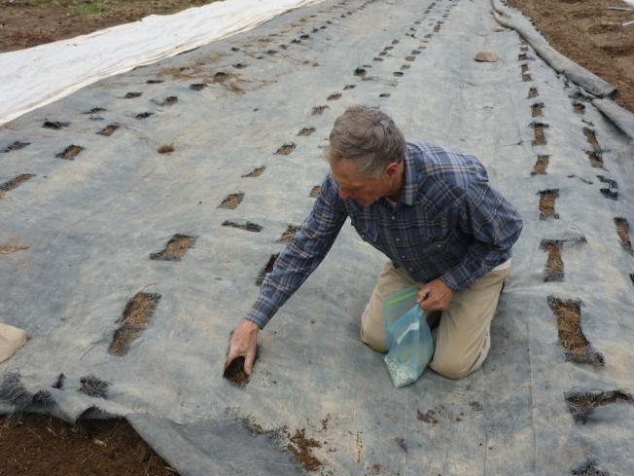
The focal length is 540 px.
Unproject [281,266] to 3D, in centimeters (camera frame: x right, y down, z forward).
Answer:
(-14, 11, 209)

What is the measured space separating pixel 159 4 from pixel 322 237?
26.2 feet

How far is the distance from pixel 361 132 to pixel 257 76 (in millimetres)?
4056

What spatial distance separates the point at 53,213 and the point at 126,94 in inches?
75.9

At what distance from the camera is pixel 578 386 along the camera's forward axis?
1.99 m

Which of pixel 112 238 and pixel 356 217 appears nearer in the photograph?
pixel 356 217

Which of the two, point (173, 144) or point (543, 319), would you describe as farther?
point (173, 144)

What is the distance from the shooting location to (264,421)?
1.91 meters

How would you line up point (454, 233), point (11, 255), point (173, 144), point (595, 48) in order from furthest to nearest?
point (595, 48) → point (173, 144) → point (11, 255) → point (454, 233)

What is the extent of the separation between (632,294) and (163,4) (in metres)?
8.30

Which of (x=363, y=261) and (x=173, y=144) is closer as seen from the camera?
(x=363, y=261)

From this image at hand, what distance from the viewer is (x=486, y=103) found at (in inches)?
203

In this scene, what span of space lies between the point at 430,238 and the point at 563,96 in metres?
3.79

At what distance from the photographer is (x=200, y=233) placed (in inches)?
114

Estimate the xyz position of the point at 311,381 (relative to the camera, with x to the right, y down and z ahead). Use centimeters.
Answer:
(-2, 55, 208)

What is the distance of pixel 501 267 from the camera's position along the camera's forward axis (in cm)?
224

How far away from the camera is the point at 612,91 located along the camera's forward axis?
5.24 meters

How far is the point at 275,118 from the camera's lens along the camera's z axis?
467cm

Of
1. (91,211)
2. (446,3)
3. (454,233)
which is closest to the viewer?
(454,233)

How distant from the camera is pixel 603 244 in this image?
289 centimetres

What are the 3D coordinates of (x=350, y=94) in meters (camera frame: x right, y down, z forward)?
(0.31, -1.31, 5.04)

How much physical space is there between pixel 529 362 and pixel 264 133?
287 centimetres

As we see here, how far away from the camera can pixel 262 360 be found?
211cm
